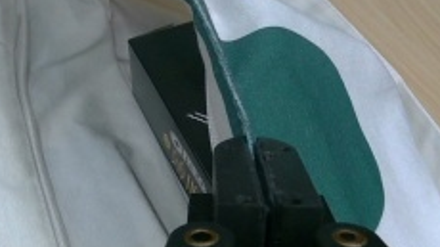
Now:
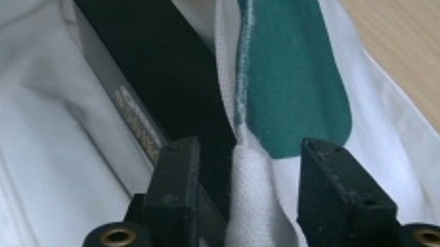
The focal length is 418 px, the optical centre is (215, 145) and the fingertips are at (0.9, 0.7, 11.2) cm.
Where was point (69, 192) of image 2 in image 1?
[114, 231]
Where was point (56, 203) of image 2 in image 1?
[100, 242]
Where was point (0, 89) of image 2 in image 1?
[54, 123]
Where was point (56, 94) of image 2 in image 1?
[105, 131]
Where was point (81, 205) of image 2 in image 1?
[124, 246]
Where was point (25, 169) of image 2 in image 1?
[74, 205]
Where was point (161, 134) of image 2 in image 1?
[207, 182]
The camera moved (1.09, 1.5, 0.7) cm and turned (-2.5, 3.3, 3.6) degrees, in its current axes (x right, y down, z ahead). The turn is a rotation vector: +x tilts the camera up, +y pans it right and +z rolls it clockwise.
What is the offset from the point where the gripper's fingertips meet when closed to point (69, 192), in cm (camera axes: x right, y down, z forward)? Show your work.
In image 1: (114, 231)
Lens distortion: small
Corrected for the turn = (114, 231) rotated by (2.5, -3.3, -3.6) degrees = (94, 220)
Parallax in y = 220 − 192 = 28 px
Pixels from centre = 220 − 145 = 75 px
Depth = (focal length × move down − pixels from centre × move ahead) ÷ parallax = (418 × 1.5 − 75 × 0.7) ÷ 28 = (627 − 52.5) ÷ 28 = 574.5 ÷ 28 = 20.5 cm
Right of the camera = (x − centre x) × depth ÷ focal length = (69 − 215) × 20.5 ÷ 418 = -7.2 cm
Down from the camera = (y − centre y) × depth ÷ focal length = (192 − 145) × 20.5 ÷ 418 = 2.3 cm
From the fingertips = (right, down, depth) − fingertips = (-7.2, 2.3, 20.5) − (0.9, 0.7, 11.2) = (-8.1, 1.6, 9.3) cm
Between the fingers? no
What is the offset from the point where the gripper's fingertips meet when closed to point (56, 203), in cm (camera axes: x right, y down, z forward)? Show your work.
In image 1: (100, 242)
Lens distortion: small
Corrected for the turn = (100, 242) rotated by (2.5, -3.3, -3.6) degrees = (81, 232)
Parallax in y = 232 − 203 = 29 px
Pixels from centre = 232 − 145 = 87 px
Depth = (focal length × move down − pixels from centre × move ahead) ÷ parallax = (418 × 1.5 − 87 × 0.7) ÷ 29 = (627 − 60.9) ÷ 29 = 566.1 ÷ 29 = 19.5 cm
Right of the camera = (x − centre x) × depth ÷ focal length = (56 − 215) × 19.5 ÷ 418 = -7.4 cm
Down from the camera = (y − centre y) × depth ÷ focal length = (203 − 145) × 19.5 ÷ 418 = 2.7 cm
From the fingertips = (right, down, depth) − fingertips = (-7.4, 2.7, 19.5) − (0.9, 0.7, 11.2) = (-8.3, 2.0, 8.3) cm
Between the fingers? no
